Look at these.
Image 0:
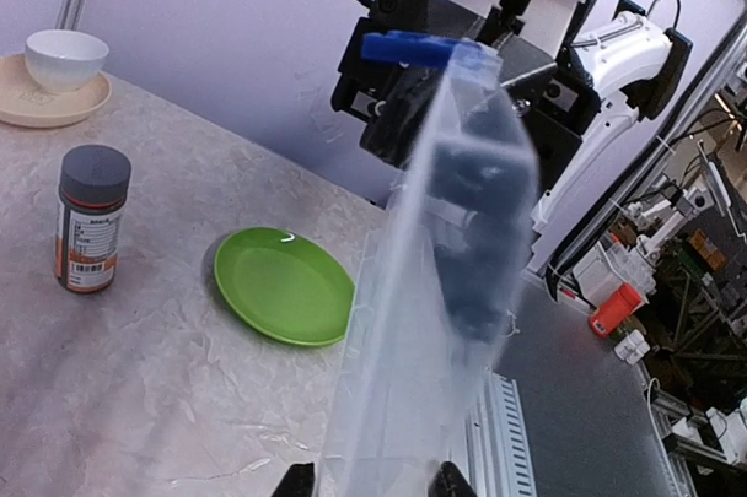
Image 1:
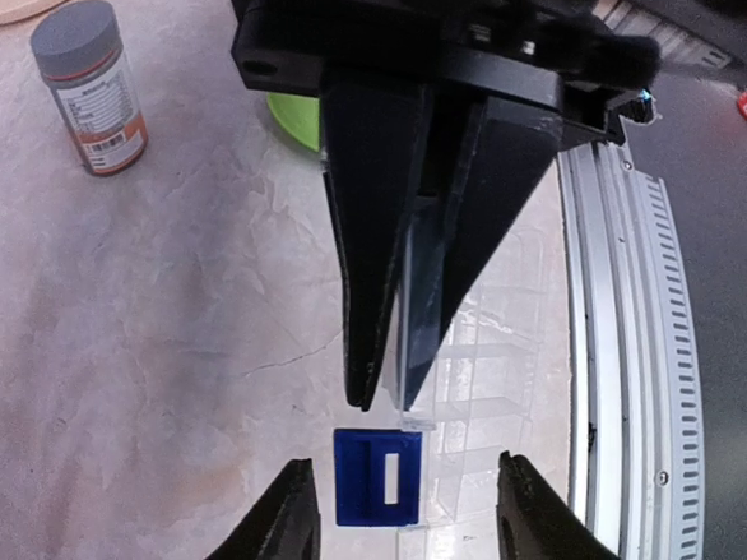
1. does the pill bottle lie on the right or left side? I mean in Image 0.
Left.
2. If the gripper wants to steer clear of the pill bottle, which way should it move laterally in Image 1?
Right.
